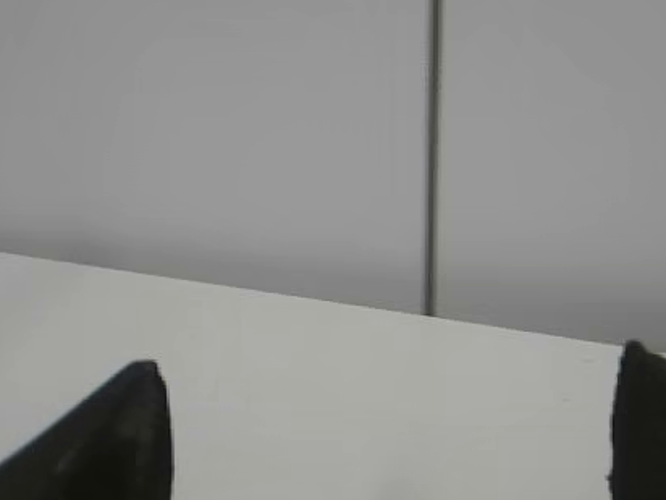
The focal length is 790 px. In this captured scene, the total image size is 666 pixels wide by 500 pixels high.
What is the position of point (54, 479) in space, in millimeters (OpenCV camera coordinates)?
(-29, 24, 87)

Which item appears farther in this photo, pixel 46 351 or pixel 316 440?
pixel 46 351

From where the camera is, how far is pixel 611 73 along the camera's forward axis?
26.7cm

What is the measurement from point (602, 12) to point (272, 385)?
6.54 inches

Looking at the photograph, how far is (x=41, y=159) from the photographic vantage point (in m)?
0.386

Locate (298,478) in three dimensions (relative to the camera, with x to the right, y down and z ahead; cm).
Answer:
(-1.0, 6.4, 22.4)

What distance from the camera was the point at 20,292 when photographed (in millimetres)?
342

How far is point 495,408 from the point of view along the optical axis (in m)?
0.245

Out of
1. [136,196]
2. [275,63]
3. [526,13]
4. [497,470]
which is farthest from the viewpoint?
[136,196]

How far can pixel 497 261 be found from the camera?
0.322m

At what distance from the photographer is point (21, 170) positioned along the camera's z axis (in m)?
0.393

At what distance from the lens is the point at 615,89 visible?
0.269m

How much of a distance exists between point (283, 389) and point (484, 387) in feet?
0.215

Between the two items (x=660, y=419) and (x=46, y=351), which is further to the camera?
(x=46, y=351)

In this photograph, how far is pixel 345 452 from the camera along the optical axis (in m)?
0.232

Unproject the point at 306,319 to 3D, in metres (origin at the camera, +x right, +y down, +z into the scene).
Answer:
(-0.010, 0.026, 0.304)

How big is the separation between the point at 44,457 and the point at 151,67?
26.8 centimetres

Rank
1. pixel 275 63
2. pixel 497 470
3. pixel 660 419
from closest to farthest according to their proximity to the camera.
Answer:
pixel 660 419
pixel 497 470
pixel 275 63

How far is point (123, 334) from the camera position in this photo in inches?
11.97

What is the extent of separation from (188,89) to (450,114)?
0.367 feet

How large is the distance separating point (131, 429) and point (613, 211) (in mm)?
229

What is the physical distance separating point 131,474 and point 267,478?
4.89 inches

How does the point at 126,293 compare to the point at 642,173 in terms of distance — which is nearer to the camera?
the point at 642,173
